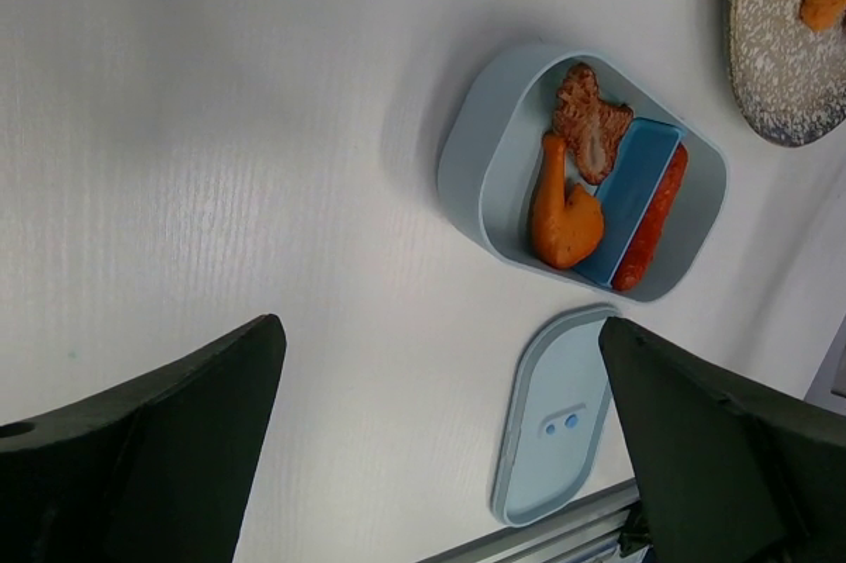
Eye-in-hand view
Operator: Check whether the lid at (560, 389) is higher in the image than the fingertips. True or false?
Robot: false
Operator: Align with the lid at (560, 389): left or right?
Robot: right
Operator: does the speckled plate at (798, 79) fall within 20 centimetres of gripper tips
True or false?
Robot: false
